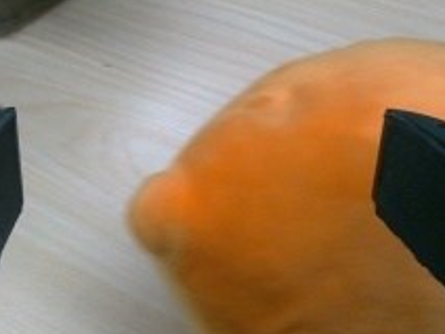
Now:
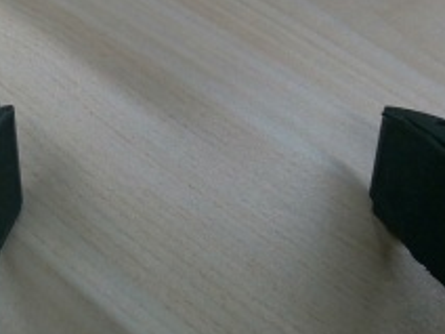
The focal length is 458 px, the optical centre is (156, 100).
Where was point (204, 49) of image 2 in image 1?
out of view
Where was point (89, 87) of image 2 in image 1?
out of view
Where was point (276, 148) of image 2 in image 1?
hidden
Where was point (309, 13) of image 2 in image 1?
[26, 151]
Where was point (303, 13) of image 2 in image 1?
[23, 152]
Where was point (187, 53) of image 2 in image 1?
out of view
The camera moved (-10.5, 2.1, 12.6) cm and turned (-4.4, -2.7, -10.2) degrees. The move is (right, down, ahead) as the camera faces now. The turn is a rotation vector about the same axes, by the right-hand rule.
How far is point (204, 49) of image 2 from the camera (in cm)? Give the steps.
In image 1: out of view, so can't triangulate
Depth by eye ≈ 12.3 cm
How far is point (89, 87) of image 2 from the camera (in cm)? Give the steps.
In image 1: out of view, so can't triangulate
Depth by eye ≈ 11.7 cm
